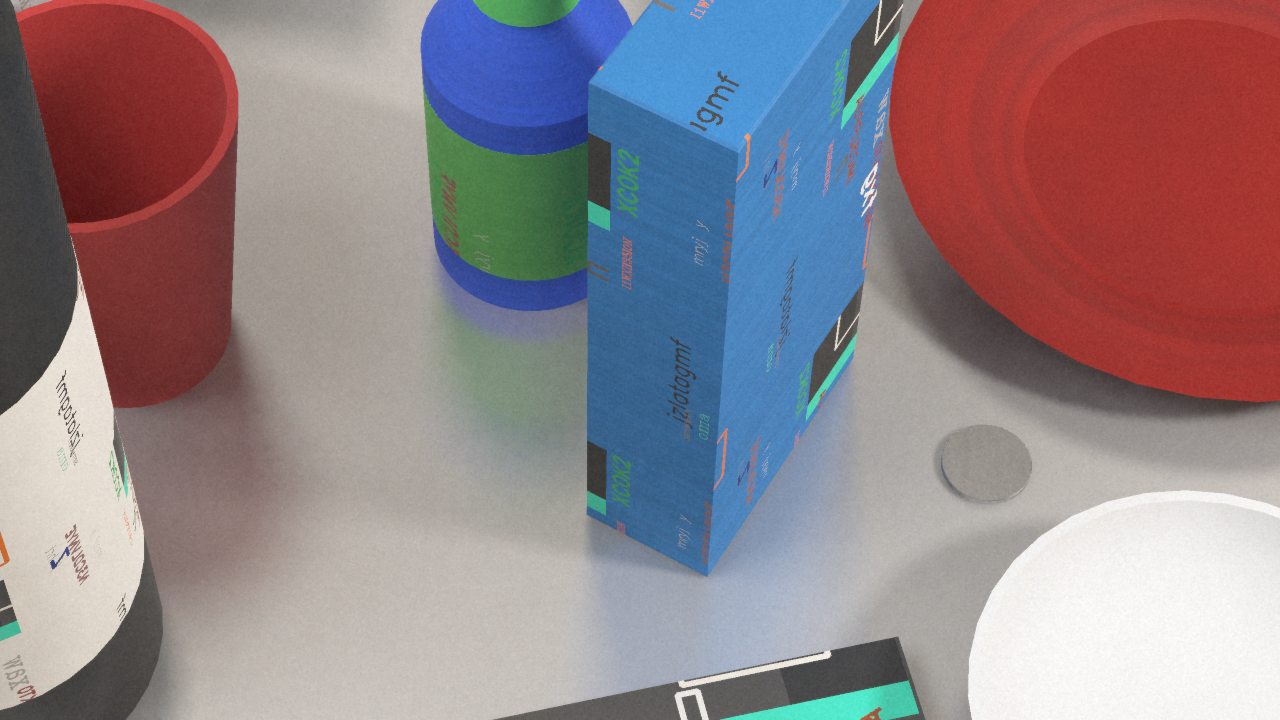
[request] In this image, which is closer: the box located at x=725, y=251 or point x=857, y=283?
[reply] box located at x=725, y=251
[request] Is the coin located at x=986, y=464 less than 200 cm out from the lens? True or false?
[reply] true
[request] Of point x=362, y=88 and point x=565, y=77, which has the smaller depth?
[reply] point x=565, y=77
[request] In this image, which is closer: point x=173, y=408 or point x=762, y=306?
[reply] point x=762, y=306
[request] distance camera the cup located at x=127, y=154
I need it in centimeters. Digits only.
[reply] 79.1
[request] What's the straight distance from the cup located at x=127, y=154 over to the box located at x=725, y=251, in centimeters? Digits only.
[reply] 21.9
